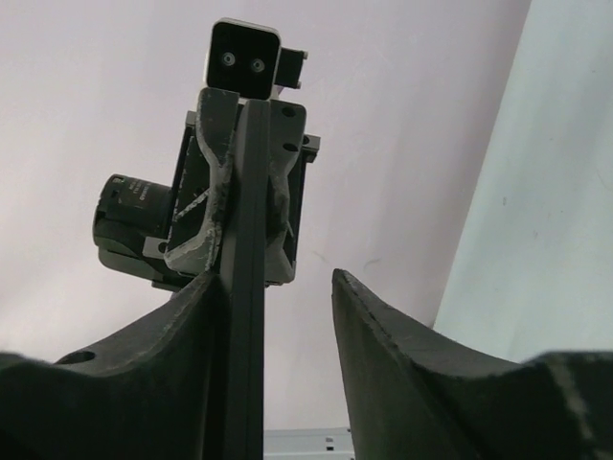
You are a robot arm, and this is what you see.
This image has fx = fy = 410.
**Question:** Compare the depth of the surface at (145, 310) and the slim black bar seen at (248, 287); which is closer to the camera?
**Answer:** The slim black bar seen at (248, 287)

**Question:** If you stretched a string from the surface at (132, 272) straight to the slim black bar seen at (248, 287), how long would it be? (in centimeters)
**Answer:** 22.2 centimeters

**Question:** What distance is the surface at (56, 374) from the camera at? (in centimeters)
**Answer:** 4.0 centimeters

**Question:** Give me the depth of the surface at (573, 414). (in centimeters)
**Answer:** 3.6 centimeters

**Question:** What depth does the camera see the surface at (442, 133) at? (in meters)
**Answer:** 0.746 meters

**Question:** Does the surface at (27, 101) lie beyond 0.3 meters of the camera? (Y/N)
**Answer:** Y

